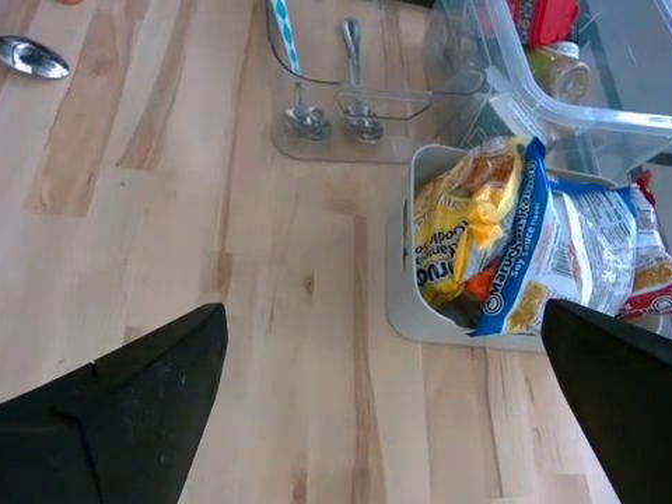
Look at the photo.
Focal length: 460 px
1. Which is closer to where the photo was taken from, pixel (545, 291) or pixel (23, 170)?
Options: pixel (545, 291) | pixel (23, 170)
pixel (545, 291)
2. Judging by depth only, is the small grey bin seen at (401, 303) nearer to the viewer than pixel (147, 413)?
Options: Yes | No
No
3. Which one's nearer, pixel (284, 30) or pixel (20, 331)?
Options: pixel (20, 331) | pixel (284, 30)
pixel (20, 331)
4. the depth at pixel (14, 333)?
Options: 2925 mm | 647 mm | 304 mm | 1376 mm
304 mm
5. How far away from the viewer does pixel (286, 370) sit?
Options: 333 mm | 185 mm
333 mm
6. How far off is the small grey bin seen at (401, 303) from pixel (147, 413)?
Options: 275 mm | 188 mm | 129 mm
275 mm
